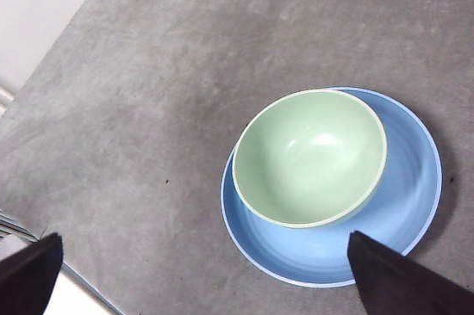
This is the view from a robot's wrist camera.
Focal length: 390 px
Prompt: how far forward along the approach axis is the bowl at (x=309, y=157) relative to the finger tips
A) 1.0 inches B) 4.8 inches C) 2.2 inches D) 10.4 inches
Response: D

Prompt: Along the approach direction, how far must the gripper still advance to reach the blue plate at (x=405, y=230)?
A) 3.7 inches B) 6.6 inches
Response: B

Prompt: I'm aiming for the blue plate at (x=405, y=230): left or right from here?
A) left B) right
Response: B

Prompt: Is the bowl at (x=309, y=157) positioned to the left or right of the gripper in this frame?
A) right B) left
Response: A

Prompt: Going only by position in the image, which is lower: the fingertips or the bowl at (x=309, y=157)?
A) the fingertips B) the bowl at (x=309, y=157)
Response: A

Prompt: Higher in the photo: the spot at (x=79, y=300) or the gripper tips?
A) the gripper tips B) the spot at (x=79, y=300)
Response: A

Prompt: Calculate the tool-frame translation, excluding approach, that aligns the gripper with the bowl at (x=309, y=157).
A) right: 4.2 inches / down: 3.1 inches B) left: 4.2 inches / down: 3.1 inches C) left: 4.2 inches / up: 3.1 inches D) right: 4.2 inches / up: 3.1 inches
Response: A

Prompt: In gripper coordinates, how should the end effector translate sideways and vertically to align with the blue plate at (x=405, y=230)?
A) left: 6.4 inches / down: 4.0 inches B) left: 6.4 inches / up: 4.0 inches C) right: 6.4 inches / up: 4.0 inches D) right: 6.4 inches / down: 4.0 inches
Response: D

